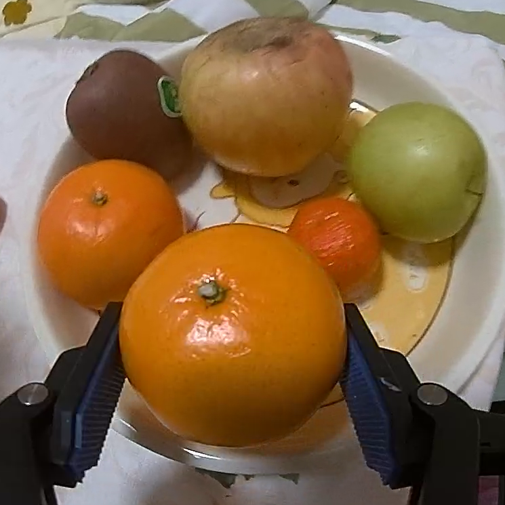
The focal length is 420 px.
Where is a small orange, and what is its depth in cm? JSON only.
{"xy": [109, 214], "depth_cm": 13.8}
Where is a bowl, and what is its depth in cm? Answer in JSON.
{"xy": [466, 318], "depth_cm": 12.5}
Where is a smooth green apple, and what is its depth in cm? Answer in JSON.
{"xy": [417, 163], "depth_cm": 13.2}
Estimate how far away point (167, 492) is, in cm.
13.2
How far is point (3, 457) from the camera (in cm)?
5.5
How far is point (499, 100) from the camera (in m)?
0.189
